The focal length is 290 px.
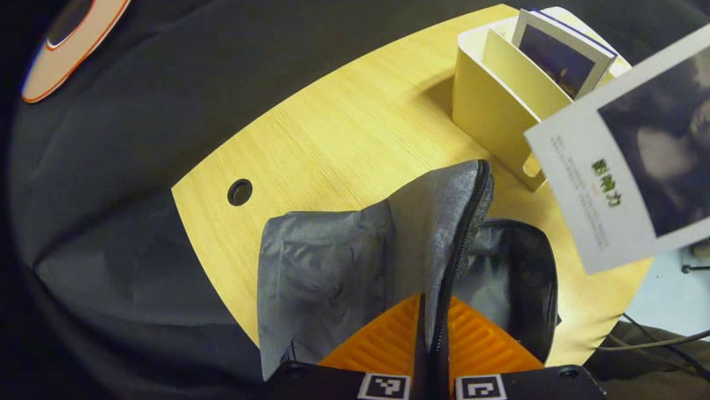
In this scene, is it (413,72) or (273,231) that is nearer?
(273,231)

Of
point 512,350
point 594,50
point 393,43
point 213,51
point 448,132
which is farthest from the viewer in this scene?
point 393,43

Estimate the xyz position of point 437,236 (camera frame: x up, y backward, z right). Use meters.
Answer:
(-0.021, -0.135, 0.040)

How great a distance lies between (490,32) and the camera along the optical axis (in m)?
0.329

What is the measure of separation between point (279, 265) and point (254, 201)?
15.3cm

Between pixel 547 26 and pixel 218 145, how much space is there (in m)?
0.655

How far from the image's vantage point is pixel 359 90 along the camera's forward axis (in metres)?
0.553

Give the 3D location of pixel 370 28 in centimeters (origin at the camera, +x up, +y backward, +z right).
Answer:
(41.8, -51.0, 0.9)

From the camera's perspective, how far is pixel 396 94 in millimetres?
531

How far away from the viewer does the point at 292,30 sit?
411 mm

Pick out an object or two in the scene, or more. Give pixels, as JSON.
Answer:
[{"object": "bag", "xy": [395, 251]}]

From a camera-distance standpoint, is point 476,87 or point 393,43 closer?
point 476,87

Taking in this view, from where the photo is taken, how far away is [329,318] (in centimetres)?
35.2

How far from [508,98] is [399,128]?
0.219 m

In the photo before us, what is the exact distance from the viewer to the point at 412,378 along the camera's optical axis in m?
0.070

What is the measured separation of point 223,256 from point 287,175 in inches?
8.00

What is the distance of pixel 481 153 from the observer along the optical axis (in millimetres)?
442

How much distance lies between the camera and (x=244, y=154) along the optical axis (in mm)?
541
